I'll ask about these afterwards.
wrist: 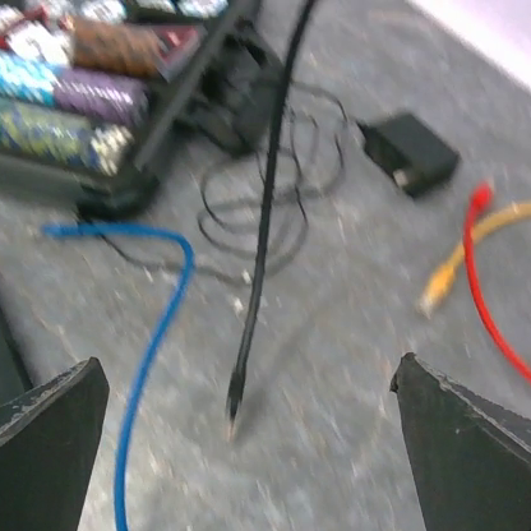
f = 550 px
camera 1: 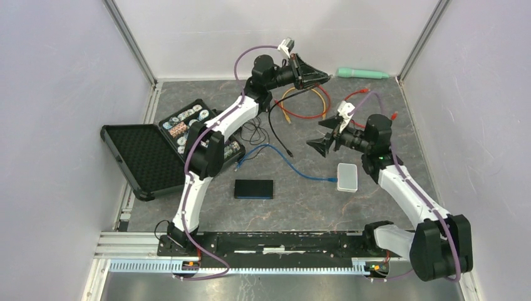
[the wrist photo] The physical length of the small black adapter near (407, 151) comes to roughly 0.079 meters.
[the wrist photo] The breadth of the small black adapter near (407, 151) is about 0.051 meters.
